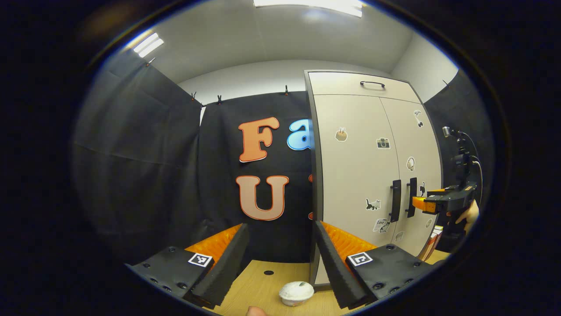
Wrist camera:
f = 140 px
Q1. In terms of depth, which comes first from the camera: point x=339, y=66 or point x=259, y=207? Reply in plain English.
A1. Out of point x=339, y=66 and point x=259, y=207, closest to the camera is point x=259, y=207.

Q2. From where the camera sits, does point x=257, y=187 lie nearer than point x=380, y=109?
A2. No

Q3. In terms of distance to the camera, which is greater: point x=325, y=188 or point x=284, y=90? Reply in plain English.
A3. Between point x=325, y=188 and point x=284, y=90, the one lying at greater depth is point x=284, y=90.

Q4. How far does point x=293, y=127 lie from the point of view of this shot? Reply in plain English.
A4. Point x=293, y=127 is at a depth of 90.1 centimeters.

Q5. Using depth, how far is point x=257, y=187 from point x=380, y=109? Reply in plain English.
A5. The 3D distance between point x=257, y=187 and point x=380, y=109 comes to 80.6 centimeters.

Q6. I'd like to know the distance between point x=259, y=207 and point x=339, y=66. Reply in plain English.
A6. As the crow flies, point x=259, y=207 to point x=339, y=66 is 221.8 centimeters.

